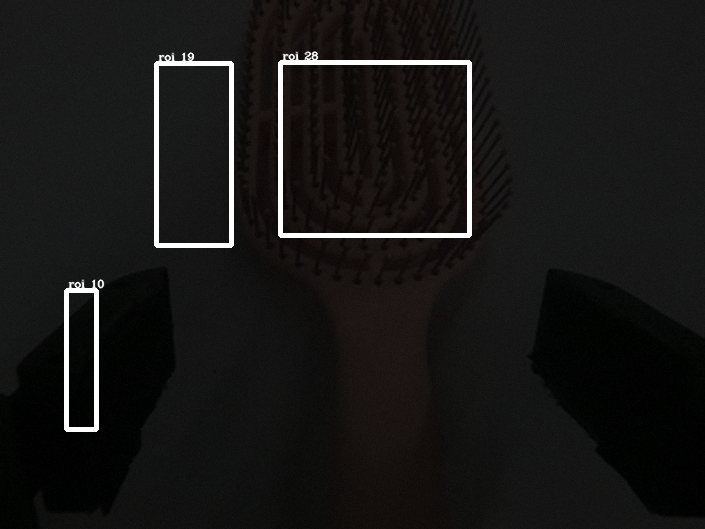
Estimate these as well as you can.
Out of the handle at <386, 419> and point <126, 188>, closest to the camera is the handle at <386, 419>.
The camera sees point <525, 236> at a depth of 15.0 centimetres.
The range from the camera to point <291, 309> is 13.4 centimetres.
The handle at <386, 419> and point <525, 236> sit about 7.9 centimetres from each other.
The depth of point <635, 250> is 15.3 centimetres.
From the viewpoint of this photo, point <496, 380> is 13.4 centimetres away.
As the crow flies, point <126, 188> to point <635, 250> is 15.7 centimetres.
